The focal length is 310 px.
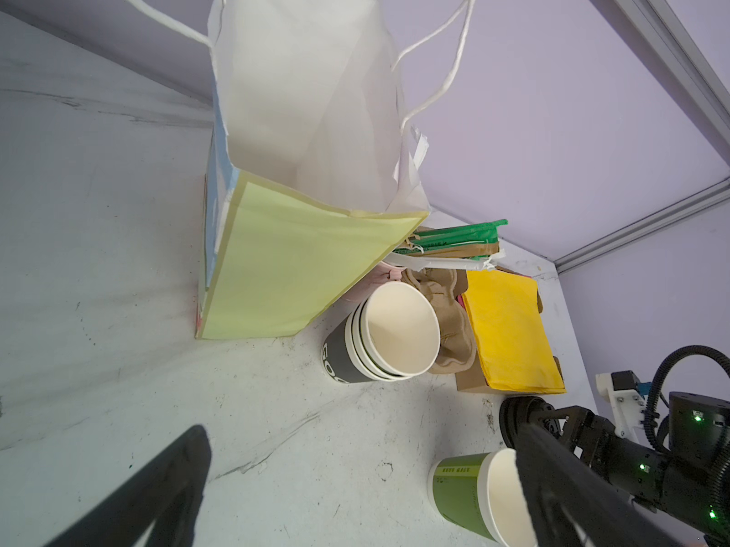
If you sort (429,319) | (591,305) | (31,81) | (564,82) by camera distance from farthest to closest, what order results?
1. (591,305)
2. (564,82)
3. (31,81)
4. (429,319)

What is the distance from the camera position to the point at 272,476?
323 mm

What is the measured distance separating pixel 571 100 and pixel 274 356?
561 mm

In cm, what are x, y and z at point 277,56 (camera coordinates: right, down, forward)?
(-8.3, -19.2, 28.9)

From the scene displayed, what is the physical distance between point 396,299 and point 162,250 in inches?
10.66

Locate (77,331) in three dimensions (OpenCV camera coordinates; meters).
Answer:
(-0.269, 0.050, 0.290)

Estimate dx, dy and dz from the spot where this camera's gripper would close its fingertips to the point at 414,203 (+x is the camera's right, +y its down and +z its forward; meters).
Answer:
(0.031, -0.090, 0.096)

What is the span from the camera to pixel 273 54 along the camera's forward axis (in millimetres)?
288

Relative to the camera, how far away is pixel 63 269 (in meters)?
0.302

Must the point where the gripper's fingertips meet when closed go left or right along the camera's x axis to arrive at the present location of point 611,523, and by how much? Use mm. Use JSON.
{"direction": "right", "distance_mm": 49}

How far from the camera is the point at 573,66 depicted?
0.431m

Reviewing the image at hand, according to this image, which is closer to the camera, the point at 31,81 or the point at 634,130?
the point at 31,81

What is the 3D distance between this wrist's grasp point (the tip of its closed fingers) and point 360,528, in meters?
0.331

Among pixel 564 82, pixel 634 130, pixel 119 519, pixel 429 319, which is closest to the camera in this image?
pixel 119 519

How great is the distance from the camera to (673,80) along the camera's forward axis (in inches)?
17.25

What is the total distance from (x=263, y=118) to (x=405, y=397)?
38.4 cm

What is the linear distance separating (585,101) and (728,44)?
0.528 feet

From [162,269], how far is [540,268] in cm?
81.2

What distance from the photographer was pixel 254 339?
36.7 cm

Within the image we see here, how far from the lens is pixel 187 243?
37.0 cm

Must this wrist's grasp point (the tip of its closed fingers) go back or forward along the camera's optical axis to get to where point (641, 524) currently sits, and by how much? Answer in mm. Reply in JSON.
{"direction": "back", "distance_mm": 35}

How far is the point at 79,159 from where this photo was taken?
1.134 feet

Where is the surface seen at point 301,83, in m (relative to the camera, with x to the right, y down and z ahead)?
(-0.066, -0.185, 0.319)

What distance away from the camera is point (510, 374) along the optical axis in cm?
48.6

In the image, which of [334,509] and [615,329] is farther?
[615,329]

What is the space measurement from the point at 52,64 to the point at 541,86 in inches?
25.51

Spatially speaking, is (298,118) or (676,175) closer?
(298,118)
